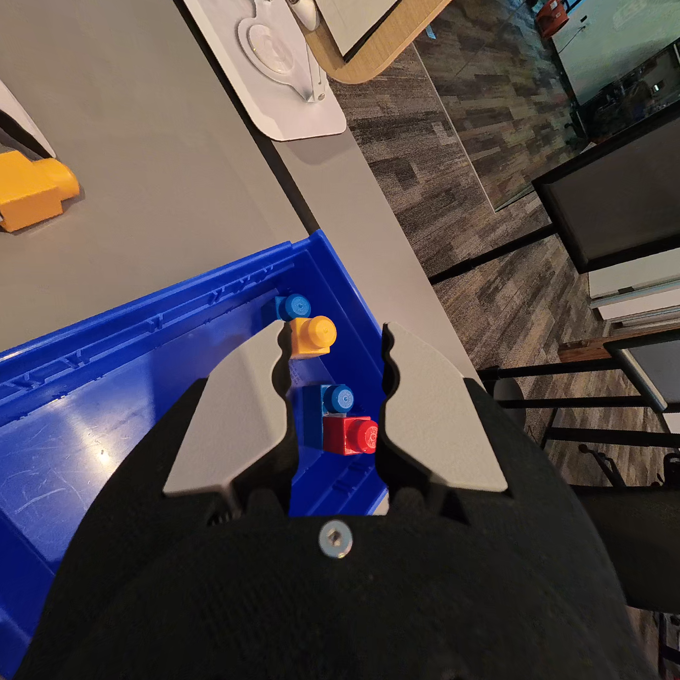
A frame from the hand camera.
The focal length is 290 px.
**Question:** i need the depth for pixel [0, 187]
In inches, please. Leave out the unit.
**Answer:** 7.4

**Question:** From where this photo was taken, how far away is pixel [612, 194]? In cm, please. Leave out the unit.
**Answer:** 53.6

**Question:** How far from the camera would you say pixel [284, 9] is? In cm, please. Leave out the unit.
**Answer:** 40.4

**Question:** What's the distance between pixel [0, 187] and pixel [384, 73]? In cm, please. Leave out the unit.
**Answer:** 237.2

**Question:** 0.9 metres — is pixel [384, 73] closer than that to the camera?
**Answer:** No

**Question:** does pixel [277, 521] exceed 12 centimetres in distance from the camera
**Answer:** No

